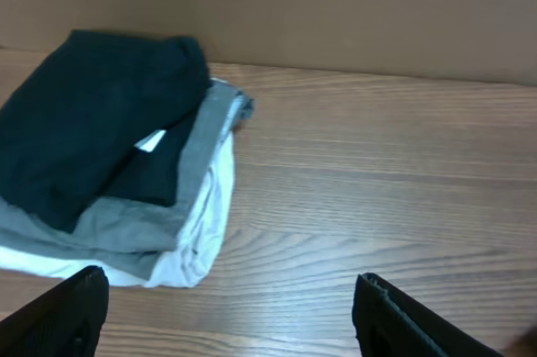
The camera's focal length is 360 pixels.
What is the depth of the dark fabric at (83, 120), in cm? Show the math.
True span ~ 17.8 cm
Endpoints: (10, 98), (179, 150)
Span in the image = sqrt((179 - 10)**2 + (150 - 98)**2) = 177 px
Distance = focal length * true span / span in the image = 360 * 17.8 / 177 = 36.2 cm
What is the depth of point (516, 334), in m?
0.412
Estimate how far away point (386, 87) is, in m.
0.542
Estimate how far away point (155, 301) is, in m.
0.420
